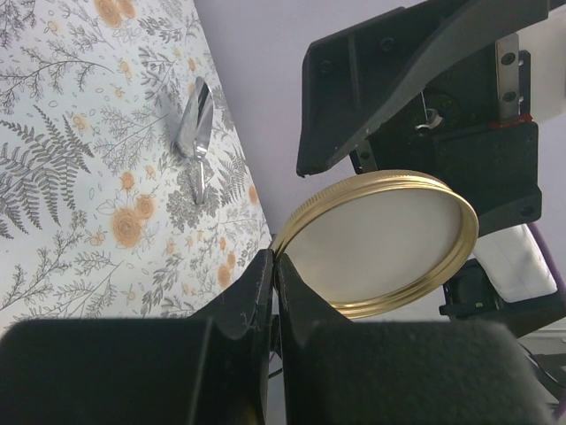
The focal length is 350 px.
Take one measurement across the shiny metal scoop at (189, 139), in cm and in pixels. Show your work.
Actual span ≈ 5.1 cm
Opposite edges: (176, 138), (209, 141)
Span in pixels = √((209 - 176)² + (141 - 138)²) = 33 px
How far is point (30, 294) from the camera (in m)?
0.286
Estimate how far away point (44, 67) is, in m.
0.327
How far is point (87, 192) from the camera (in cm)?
35.3
